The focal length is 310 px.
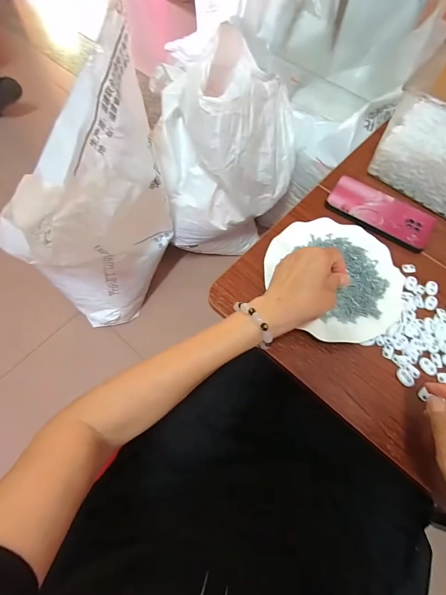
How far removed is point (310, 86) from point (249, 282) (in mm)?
707

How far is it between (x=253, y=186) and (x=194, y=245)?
10.10 inches

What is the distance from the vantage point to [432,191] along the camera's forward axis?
482 mm

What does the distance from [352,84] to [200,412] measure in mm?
1056

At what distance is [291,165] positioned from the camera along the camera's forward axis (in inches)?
30.81

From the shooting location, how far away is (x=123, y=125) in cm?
53.4

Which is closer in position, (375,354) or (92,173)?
(375,354)

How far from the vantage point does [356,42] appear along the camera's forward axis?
884 millimetres

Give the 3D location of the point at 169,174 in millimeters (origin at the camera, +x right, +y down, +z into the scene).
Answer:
(-136, -311, 765)

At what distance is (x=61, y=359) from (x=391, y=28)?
4.974 feet

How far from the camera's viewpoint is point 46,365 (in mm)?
1171

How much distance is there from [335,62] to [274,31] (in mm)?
238

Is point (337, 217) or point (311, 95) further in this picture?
point (311, 95)

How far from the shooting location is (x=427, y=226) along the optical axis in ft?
1.559

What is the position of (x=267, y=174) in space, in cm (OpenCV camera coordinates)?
(10.8, -29.7, 73.6)

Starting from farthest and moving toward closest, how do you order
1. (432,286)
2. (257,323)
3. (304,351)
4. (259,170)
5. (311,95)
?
(311,95) → (259,170) → (432,286) → (304,351) → (257,323)

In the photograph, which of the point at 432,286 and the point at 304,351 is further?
the point at 432,286

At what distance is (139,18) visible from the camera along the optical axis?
1.932 m

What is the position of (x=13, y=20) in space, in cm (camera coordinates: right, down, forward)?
(-120.0, -158.0, 172.3)

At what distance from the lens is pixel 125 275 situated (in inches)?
31.81

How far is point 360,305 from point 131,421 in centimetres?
31.5

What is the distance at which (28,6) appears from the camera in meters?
1.739

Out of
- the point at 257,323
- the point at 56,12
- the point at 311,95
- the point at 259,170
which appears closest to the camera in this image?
the point at 257,323
